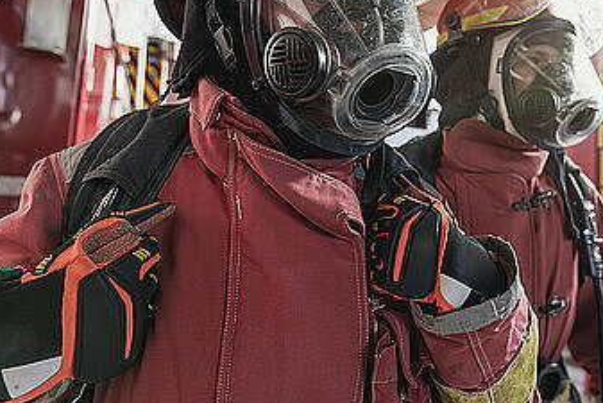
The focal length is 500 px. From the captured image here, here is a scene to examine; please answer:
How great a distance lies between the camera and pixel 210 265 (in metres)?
0.79

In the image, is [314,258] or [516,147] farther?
[516,147]

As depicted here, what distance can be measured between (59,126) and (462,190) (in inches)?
89.9

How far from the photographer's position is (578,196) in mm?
1335

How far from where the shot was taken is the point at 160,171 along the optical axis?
835 mm

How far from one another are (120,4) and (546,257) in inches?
301

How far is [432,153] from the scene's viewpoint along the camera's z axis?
59.6 inches

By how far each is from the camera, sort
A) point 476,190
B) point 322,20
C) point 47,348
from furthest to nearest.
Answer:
point 476,190, point 322,20, point 47,348

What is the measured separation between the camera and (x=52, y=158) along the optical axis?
0.90m

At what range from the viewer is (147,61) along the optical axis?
694 centimetres

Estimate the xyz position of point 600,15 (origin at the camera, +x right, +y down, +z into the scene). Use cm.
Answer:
(102, -63, 152)

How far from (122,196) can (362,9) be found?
463 millimetres

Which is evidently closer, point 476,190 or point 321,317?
point 321,317

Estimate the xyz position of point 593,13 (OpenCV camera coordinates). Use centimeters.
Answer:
(97, -63, 149)

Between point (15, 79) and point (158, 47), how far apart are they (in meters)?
4.38

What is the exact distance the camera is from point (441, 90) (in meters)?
1.56

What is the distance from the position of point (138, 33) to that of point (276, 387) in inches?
287

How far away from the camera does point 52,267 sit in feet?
2.26

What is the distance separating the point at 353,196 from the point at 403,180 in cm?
15

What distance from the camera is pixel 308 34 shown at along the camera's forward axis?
2.51ft

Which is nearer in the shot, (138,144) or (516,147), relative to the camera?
(138,144)

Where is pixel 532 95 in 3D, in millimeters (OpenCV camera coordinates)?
(658, -300, 1319)

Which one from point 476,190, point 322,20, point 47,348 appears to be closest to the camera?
point 47,348
